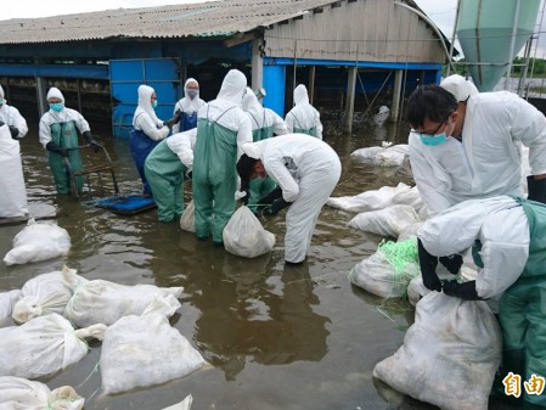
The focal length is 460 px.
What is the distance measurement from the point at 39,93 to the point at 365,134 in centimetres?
1002

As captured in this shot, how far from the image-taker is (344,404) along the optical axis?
8.00 ft

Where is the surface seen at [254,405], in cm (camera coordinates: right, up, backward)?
(-10, -105, -241)

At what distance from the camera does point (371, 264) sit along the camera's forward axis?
372 cm

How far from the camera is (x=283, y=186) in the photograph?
3.75m

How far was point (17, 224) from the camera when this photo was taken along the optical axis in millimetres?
5081

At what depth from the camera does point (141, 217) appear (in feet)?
18.0

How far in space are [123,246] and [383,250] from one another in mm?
2522

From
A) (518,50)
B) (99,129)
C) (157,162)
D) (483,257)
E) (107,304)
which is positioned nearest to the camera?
(483,257)

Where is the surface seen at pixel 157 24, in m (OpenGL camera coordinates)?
(-3.19, 4.97, -12.58)

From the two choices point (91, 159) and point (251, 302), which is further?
point (91, 159)

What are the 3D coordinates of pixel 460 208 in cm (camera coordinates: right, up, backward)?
(87, -2, -219)

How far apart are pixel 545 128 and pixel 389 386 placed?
169 centimetres

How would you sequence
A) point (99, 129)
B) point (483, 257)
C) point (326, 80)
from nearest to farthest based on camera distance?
point (483, 257)
point (99, 129)
point (326, 80)

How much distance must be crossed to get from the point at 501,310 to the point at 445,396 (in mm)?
512

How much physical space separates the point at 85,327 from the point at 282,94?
27.7 feet

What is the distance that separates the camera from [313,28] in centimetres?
1098

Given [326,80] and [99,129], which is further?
[326,80]

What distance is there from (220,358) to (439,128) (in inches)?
73.0

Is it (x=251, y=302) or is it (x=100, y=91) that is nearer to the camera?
(x=251, y=302)

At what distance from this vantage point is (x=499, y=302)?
8.03ft

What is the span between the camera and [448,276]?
137 inches

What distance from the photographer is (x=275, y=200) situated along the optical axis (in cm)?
407
